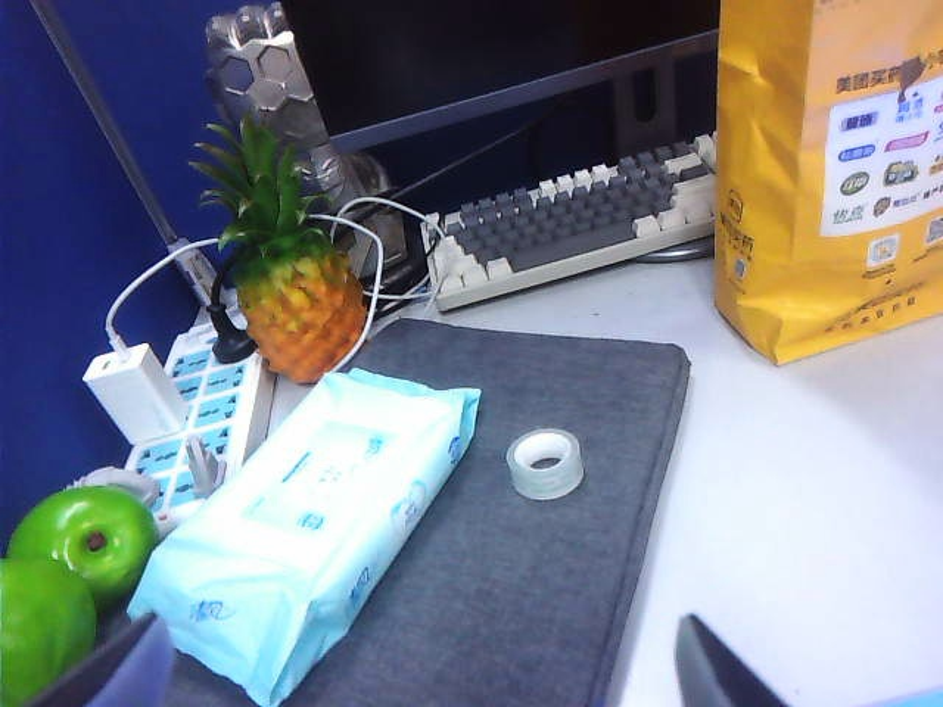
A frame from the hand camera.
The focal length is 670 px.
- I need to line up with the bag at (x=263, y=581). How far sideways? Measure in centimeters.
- 10.7 centimeters left to line up with the bag at (x=263, y=581).
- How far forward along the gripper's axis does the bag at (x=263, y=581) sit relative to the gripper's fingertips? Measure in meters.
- I'd say 0.183 meters.
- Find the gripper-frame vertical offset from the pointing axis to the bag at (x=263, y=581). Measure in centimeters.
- The TCP, moving up or down in gripper coordinates to center on the bag at (x=263, y=581), needs to go 19.2 centimeters down.
